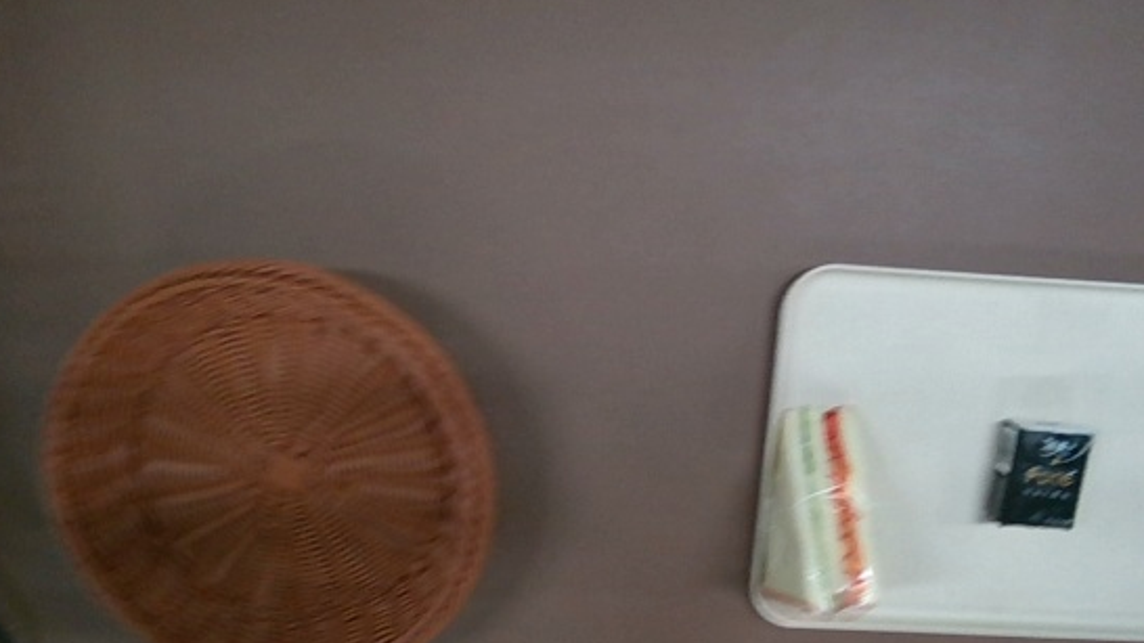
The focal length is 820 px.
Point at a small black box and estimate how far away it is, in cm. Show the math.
Position in the image: (1040, 457)
Edge pixels: (1032, 524), (1047, 425)
Apparent size = sqrt((1047 - 1032)^2 + (524 - 425)^2) = 100 px
Real size ≈ 7.1 cm
Distance = focal length * real size / apparent size = 820 * 7.1 / 100 = 58.2 cm
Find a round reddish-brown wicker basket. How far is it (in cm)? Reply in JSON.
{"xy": [267, 461], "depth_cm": 57.1}
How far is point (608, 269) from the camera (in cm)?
55.0
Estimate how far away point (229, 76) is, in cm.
51.8
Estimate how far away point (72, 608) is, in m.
0.604
